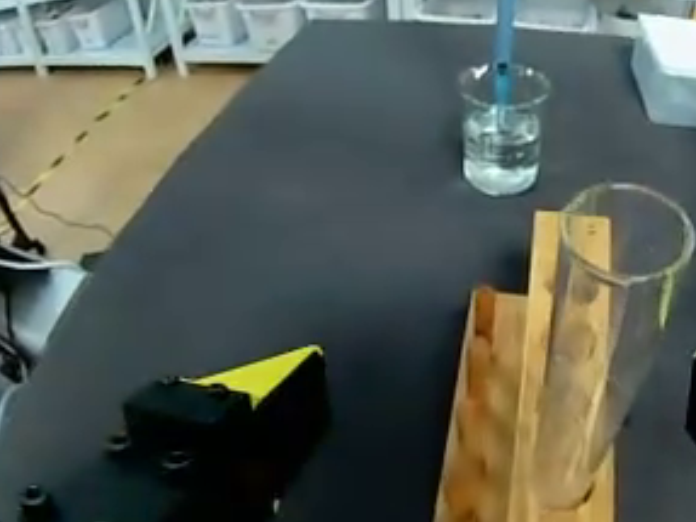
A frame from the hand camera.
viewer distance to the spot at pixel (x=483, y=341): 27.0 centimetres
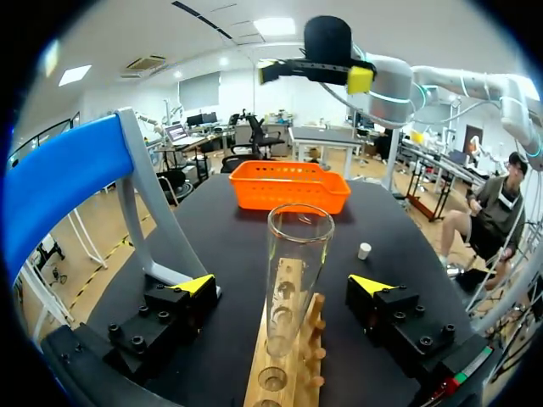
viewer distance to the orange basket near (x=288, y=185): 40.1 centimetres
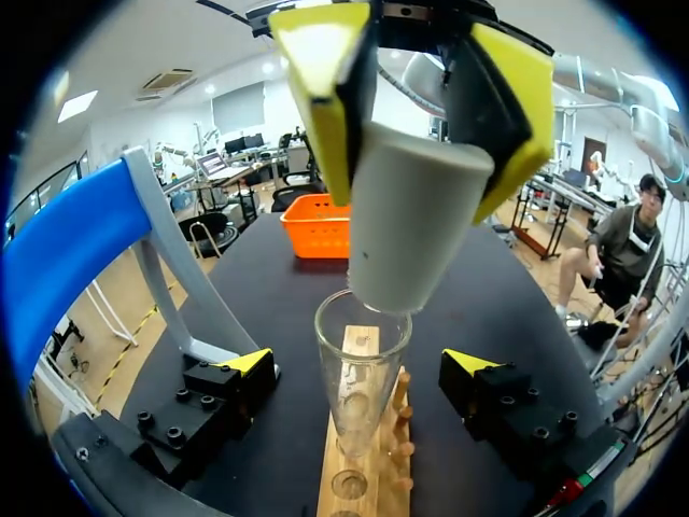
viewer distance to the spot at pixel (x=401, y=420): 14.6 centimetres
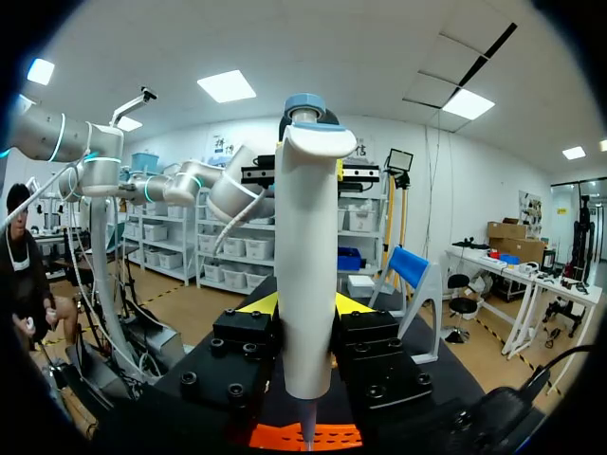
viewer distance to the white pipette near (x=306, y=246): 10.8 centimetres
